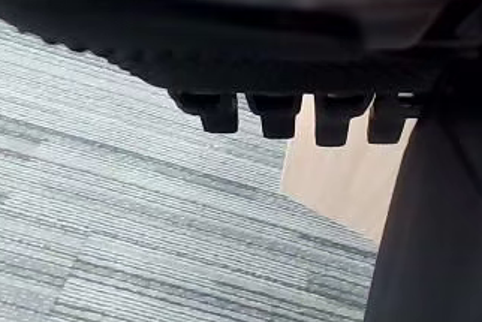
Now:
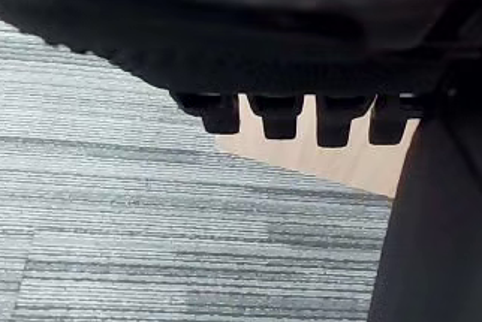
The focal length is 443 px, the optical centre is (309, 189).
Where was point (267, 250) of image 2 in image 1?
[303, 299]
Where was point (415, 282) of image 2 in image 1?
on the gripper
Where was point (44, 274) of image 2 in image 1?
[89, 276]
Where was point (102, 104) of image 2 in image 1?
[178, 126]
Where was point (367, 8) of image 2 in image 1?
on the gripper
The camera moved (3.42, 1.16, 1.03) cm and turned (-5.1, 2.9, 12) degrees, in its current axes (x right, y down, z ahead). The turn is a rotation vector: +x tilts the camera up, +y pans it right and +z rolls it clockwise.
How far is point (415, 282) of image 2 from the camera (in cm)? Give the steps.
In image 1: it moves with the camera, so can't triangulate
Depth by eye ≈ 6.1 cm
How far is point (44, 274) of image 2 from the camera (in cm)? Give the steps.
In image 1: (89, 276)
Lens distortion: small
Without the rotation = (89, 276) rotated by (5.1, -2.9, -12) degrees = (84, 284)
Parallax in x = 84 - 44 = 40 px
Pixels from centre = 84 - 309 = -225 px
Depth = (focal length * move right - pixels from centre * move ahead) / parallax = (443 * 3.42 - (-225) * 1.03) / 40 = (1515.06 - (-231.75)) / 40 = 1746.81 / 40 = 43.7 cm
